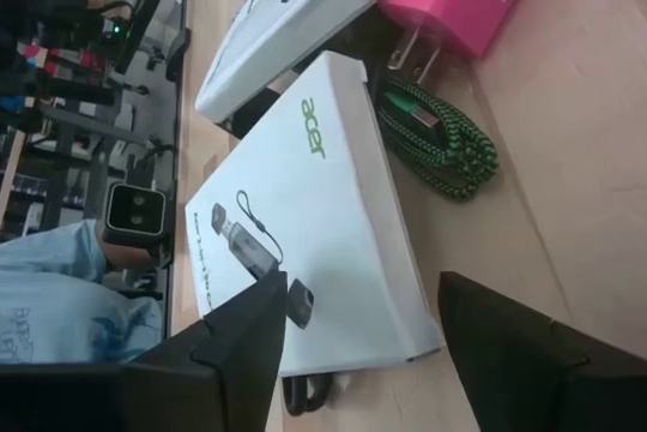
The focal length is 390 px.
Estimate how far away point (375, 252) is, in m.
0.094
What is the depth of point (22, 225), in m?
3.050
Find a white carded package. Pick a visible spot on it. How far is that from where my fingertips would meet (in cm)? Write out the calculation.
Where the fingertips would meet: pixel (365, 286), depth ≈ 10.9 cm
White carded package: pixel (303, 179), depth ≈ 11.3 cm
Ahead = object depth - fingertip depth = 11.3 - 10.9 = 0.4 cm
Right of the fingertips ≈ -1.8 cm
Down from the fingertips ≈ -3.0 cm
Total distance = √(ahead² + right² + down²) = √(0.4² + (-1.8)² + (-3.0)²) = 3.5 cm
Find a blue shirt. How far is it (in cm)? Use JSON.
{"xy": [31, 312], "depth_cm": 59.1}
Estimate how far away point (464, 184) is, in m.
0.130
